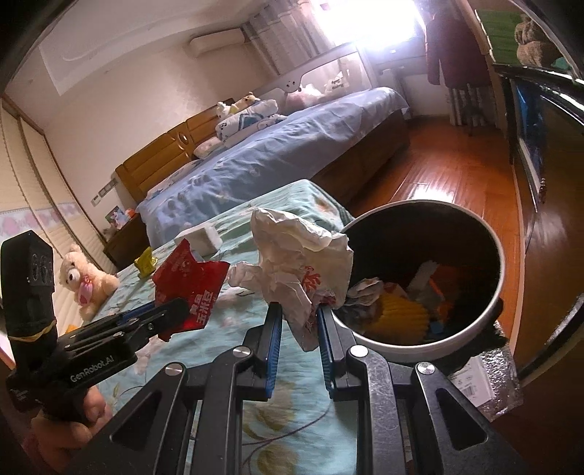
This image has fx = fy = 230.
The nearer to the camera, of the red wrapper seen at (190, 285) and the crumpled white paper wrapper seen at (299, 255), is the crumpled white paper wrapper.
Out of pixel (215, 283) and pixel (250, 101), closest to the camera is pixel (215, 283).
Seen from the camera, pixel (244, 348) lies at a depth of 3.1 inches.
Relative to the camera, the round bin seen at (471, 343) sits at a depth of 5.2 inches.
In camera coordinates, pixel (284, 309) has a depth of 4.4 inches.
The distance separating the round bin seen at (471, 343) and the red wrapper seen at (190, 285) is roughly 9.3 inches.
